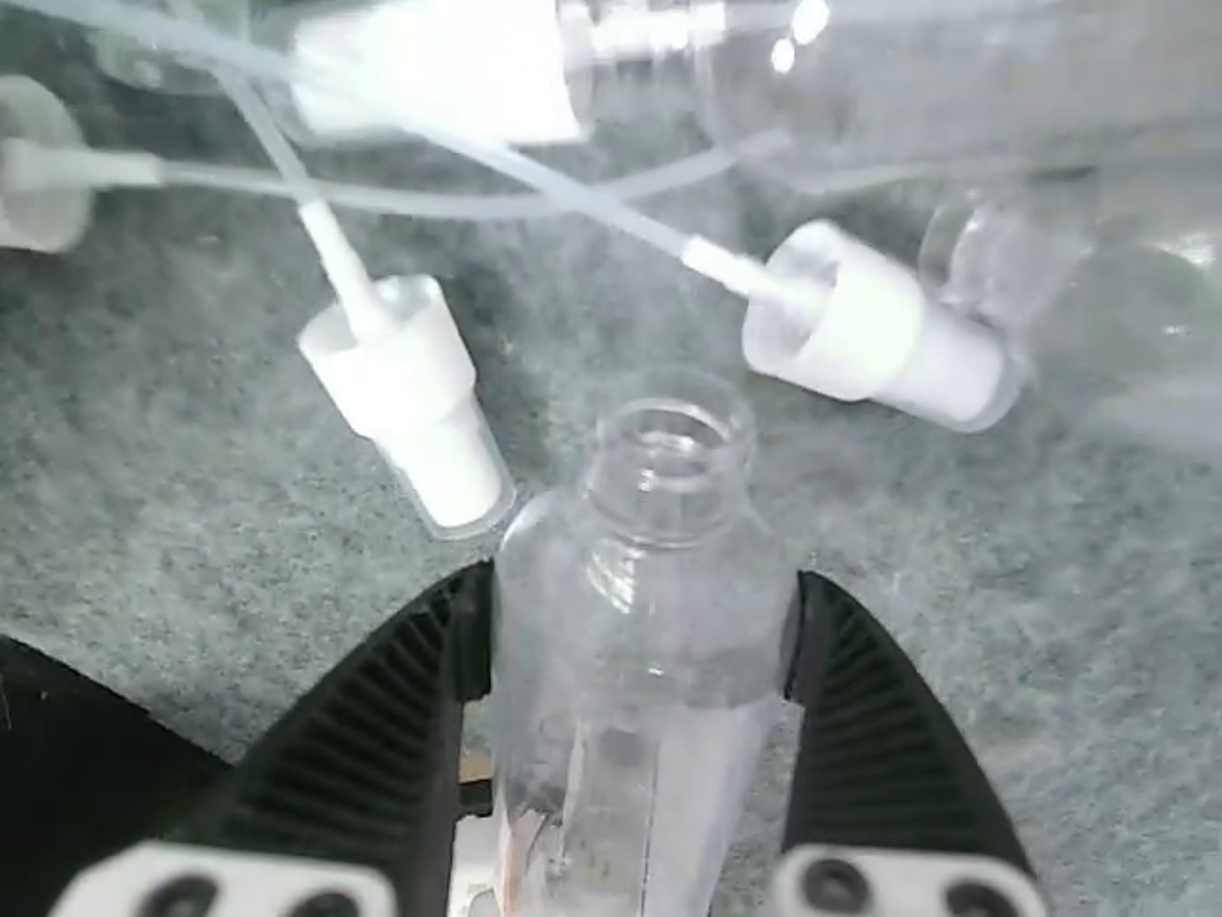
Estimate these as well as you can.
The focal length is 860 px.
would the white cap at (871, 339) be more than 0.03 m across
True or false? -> false
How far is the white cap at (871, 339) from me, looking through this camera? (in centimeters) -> 13.1 cm
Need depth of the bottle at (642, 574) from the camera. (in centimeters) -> 11.6 cm
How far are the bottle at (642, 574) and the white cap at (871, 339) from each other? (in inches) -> 2.0 in
